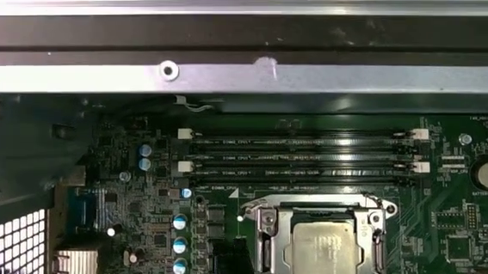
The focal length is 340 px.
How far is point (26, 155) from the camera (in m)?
0.12
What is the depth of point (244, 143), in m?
0.23
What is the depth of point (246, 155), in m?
0.23
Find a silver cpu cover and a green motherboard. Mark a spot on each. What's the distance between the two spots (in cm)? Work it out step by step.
Silver cpu cover: at (314, 237), depth ≈ 21.6 cm
Green motherboard: at (179, 185), depth ≈ 21.9 cm
Offset in the image plane ≈ 9.2 cm
Depth offset = 21.9 - 21.6 = 0.3 cm
Total distance = sqrt(offset in the image plane^2 + depth offset^2) = sqrt(9.2^2 + 0.3^2) = 9.2 cm
